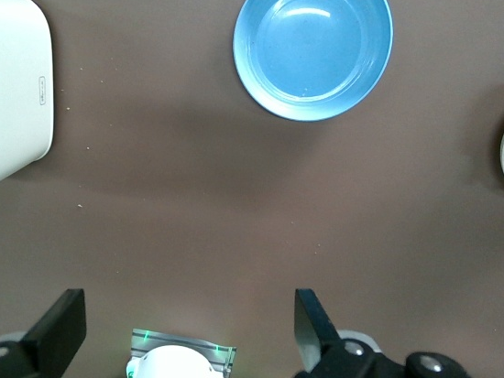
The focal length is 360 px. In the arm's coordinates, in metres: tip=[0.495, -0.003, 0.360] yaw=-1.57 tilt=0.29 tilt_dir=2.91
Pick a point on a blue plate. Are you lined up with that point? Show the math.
Blue plate: pixel (313, 35)
Going straight down, the gripper lands at: (223, 111)
Gap right in the picture: about 0.120 m
Gap up in the picture: about 0.102 m
Picture right, in the arm's axes = (cos(yaw), sin(yaw)) = (cos(-1.57), sin(-1.57)) = (0.001, -1.000)
Picture up, in the arm's axes = (-sin(yaw), cos(yaw)) = (1.000, 0.001)
Move = gap right * picture right + gap up * picture up = 0.120 * (0.001, -1.000) + 0.102 * (1.000, 0.001) = (0.102, -0.120) m
New position = tip + move = (0.495, -0.003) + (0.102, -0.120) = (0.597, -0.123) m
Distance to move = sqrt(0.102^2 + (-0.120)^2) = 0.157 m
Lined up (within 0.02 m)? 0.157 >= 0.02, so no
